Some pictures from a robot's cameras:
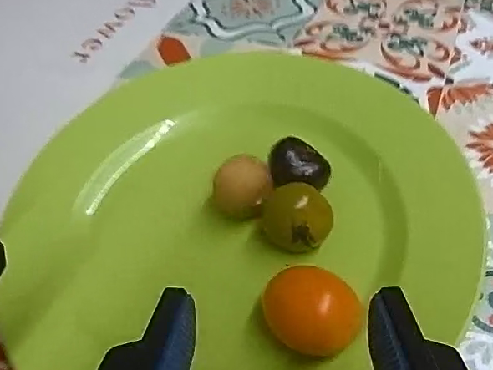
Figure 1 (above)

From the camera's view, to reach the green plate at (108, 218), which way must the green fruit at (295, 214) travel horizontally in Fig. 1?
left

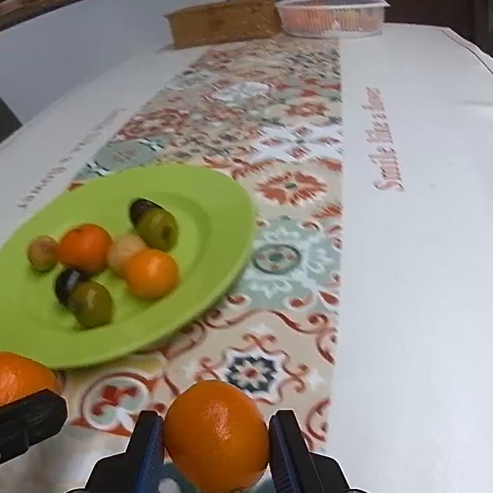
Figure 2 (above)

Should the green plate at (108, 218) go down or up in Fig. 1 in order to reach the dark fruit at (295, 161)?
up

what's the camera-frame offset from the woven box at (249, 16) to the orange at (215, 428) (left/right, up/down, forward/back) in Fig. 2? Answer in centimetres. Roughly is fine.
8 left; 70 down; 67 back

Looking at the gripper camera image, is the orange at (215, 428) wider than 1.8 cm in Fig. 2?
yes

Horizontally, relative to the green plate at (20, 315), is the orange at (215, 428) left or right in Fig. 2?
right

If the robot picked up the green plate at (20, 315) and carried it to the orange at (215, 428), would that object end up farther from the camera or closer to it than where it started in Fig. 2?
closer

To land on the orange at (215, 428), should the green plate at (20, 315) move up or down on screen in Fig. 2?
down

